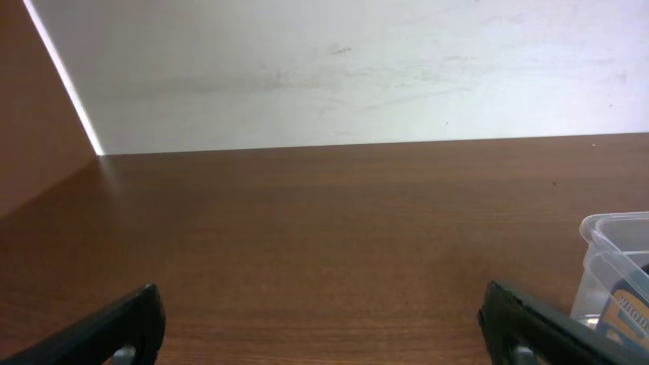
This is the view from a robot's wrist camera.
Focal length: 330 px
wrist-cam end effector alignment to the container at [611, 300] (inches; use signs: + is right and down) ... [+7.2, +3.4]
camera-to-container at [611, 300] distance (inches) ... 8.2
